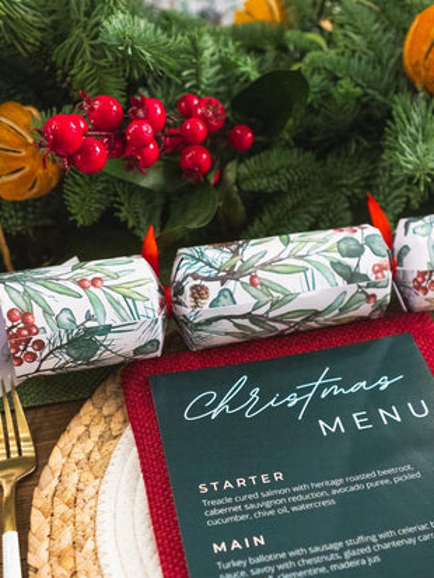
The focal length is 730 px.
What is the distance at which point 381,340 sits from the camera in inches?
22.0

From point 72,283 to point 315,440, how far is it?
0.65ft

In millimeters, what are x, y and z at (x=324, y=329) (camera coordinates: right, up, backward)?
(84, -32, -569)

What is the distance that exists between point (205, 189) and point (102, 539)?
0.99 ft

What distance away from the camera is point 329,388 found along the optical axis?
519 millimetres

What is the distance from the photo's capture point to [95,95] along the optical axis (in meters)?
0.64

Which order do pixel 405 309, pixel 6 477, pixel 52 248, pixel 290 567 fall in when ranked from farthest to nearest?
pixel 52 248
pixel 405 309
pixel 6 477
pixel 290 567

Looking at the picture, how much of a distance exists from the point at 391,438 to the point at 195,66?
0.37 metres

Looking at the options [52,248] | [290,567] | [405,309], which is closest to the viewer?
[290,567]

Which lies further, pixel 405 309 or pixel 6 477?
pixel 405 309

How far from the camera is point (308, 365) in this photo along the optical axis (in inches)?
21.2

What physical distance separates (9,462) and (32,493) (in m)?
0.03

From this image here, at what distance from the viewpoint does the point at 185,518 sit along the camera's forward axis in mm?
434

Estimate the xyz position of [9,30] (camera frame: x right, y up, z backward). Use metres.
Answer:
(-0.17, 0.21, -0.64)

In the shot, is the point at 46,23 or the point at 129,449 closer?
the point at 129,449

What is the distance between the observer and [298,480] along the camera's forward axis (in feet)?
1.49

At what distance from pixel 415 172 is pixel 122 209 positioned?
24cm

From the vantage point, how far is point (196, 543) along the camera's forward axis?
1.37 ft

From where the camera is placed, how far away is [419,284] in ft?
1.82

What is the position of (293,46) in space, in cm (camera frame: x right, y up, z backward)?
(8, 24, -74)

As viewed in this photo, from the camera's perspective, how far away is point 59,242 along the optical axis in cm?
70

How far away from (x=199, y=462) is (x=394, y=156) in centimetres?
32
